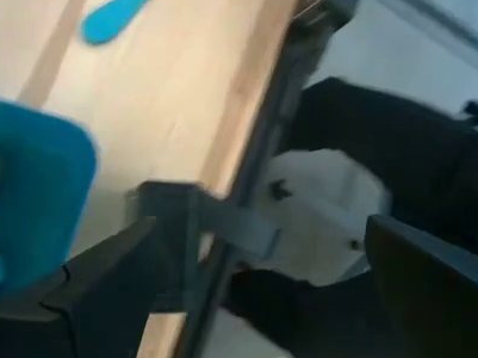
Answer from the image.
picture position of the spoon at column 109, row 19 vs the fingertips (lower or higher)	higher
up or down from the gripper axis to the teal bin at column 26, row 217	down
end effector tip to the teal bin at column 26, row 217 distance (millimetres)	174
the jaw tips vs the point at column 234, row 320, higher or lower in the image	higher
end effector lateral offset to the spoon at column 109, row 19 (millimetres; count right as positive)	-92
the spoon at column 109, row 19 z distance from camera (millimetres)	248
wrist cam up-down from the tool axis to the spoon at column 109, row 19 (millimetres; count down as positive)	-60
